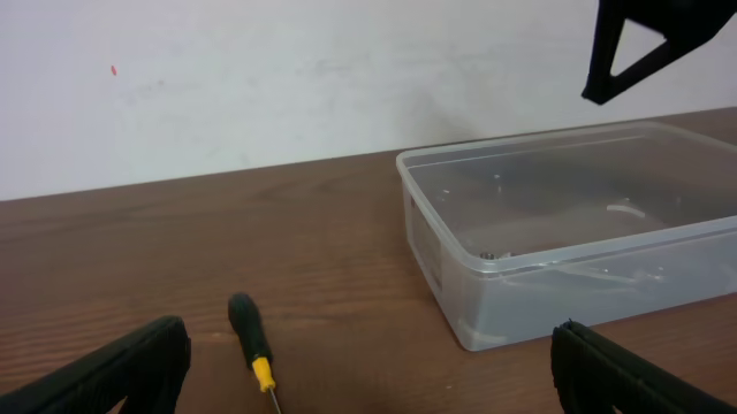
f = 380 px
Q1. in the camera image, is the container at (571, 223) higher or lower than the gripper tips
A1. higher

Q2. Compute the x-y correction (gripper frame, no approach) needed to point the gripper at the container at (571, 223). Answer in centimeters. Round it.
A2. right 23, down 13

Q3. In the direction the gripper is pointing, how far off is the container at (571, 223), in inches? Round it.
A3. 12

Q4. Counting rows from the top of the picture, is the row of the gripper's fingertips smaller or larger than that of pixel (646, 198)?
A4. larger

